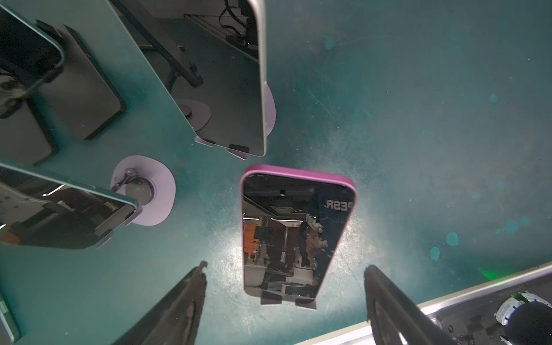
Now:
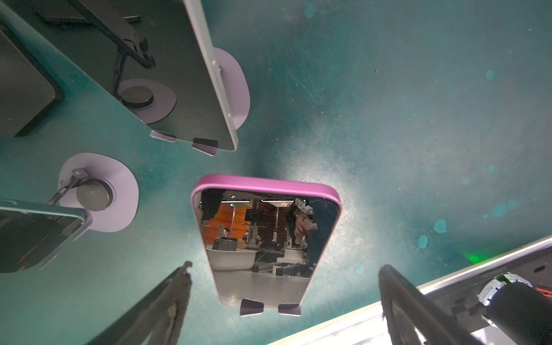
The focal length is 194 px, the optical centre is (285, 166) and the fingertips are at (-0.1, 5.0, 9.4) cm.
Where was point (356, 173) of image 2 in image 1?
[369, 183]
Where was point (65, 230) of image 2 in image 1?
[121, 216]
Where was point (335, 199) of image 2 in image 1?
[353, 185]
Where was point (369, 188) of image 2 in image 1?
[381, 198]
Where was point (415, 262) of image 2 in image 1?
[428, 274]
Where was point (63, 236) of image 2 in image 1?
[119, 221]
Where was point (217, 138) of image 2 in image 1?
[249, 145]
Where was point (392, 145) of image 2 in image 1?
[402, 158]
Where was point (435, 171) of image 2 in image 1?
[444, 185]
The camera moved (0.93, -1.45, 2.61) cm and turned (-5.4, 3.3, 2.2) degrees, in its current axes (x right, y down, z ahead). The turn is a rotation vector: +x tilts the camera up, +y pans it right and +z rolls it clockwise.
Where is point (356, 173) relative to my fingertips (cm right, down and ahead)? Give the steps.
In image 1: (369, 183)
Lens distortion: small, but non-square pixels can throw off triangulation
Depth ≈ 22.4 cm
Right of the camera = (x - centre x) · depth / focal length = (356 - 285) · 22.4 / 194 = 8.2 cm
Down from the camera = (y - centre y) · depth / focal length = (173 - 166) · 22.4 / 194 = 0.8 cm
Offset = (right, down, depth) - fingertips = (8.2, 0.8, 22.4) - (-0.1, 5.0, 9.4) = (8.3, -4.2, 13.0) cm
Is that point where the fingertips would close? no
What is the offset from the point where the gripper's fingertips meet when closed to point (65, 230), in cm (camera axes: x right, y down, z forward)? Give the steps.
In image 1: (121, 216)
Lens distortion: small
Corrected for the turn = (121, 216) rotated by (5.4, -3.3, -2.2) degrees = (107, 206)
Shift in x = 107 - 65 = 42 px
Pixels from centre = 107 - 285 = -178 px
Depth = (focal length · move right - pixels from centre · move ahead) / shift = (194 · 0.93 - (-178) · 2.61) / 42 = (180.42 - (-464.58)) / 42 = 645 / 42 = 15.4 cm
Right of the camera ≈ -17.6 cm
Down from the camera ≈ 4.8 cm
Offset = (right, down, depth) - fingertips = (-17.6, 4.8, 15.4) - (-0.1, 5.0, 9.4) = (-17.5, -0.2, 6.0) cm
Is that point where the fingertips would close? no
